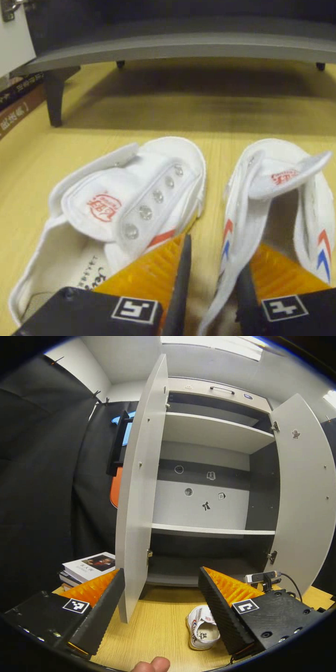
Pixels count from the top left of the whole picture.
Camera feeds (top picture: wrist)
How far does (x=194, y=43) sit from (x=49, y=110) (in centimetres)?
24.3

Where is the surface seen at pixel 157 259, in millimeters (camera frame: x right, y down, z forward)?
(-8, 56, 121)

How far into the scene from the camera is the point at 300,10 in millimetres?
306

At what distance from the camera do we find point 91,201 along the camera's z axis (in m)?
0.14

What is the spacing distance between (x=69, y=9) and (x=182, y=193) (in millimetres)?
379

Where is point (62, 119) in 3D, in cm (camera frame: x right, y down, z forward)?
(-17.8, -8.6, 36.0)

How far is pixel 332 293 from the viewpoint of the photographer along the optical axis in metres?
0.06

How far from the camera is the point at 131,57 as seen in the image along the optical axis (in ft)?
0.69

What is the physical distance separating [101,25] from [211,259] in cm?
49.1

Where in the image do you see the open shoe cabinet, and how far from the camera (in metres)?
(216, 46), 0.187 metres

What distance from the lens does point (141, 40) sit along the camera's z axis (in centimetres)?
22.7

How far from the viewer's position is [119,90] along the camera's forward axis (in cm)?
40.5

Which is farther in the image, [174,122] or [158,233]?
[174,122]

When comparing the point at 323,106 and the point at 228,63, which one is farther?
the point at 228,63

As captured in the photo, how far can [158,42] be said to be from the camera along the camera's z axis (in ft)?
0.69

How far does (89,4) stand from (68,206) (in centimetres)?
43.2

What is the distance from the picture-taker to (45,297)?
4.93 inches

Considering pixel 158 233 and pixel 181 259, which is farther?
pixel 158 233
